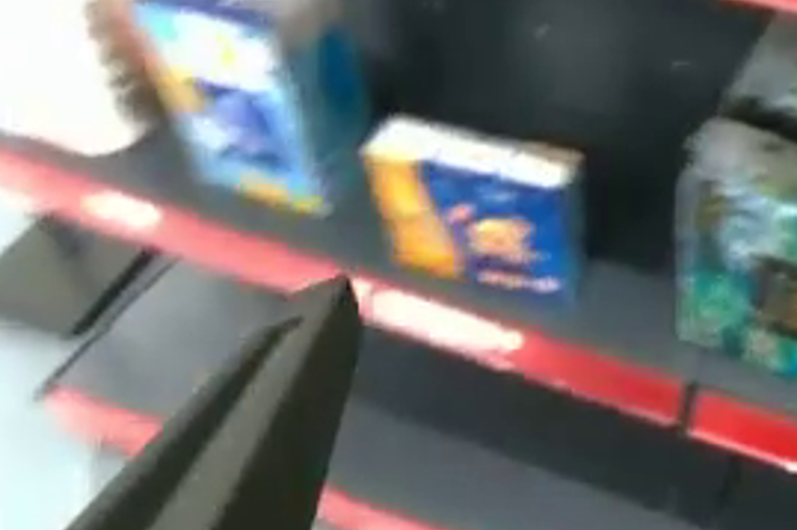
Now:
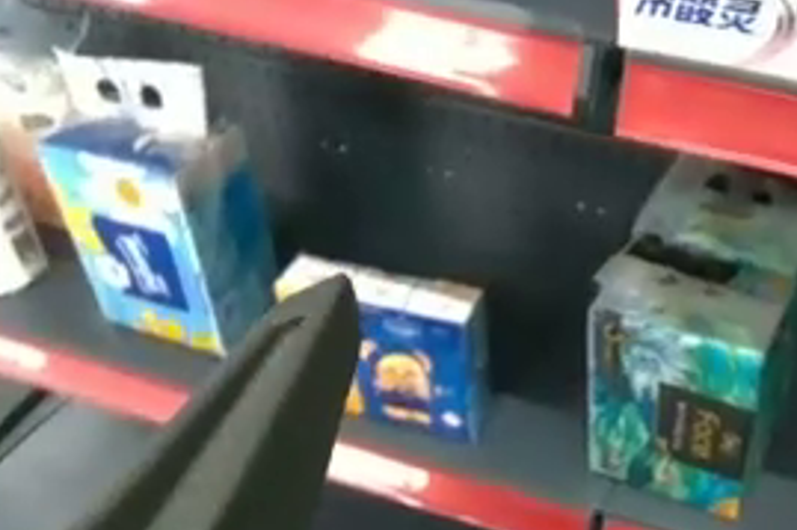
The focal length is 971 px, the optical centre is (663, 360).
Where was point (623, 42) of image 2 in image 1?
out of view
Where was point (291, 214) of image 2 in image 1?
[387, 73]
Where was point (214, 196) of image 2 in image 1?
[309, 55]
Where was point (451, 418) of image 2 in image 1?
[547, 282]
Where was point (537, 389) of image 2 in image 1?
[631, 255]
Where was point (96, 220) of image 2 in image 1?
[193, 80]
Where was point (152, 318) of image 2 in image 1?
[253, 179]
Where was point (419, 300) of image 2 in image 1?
[513, 164]
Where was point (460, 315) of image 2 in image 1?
[553, 179]
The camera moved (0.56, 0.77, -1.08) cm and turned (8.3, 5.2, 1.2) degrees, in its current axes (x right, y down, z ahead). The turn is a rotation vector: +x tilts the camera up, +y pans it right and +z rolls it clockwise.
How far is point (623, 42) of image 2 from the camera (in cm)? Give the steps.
Same point in image 1: out of view, so can't triangulate
Depth: about 52.5 cm
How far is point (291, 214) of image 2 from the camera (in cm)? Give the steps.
Same point in image 1: (387, 73)
Lens distortion: small
Without the rotation = (387, 73) rotated by (-8.3, -5.2, -1.2) degrees = (295, 221)
Shift in y = 221 - 214 = 7 px, too small to triangulate
Depth: about 104.7 cm
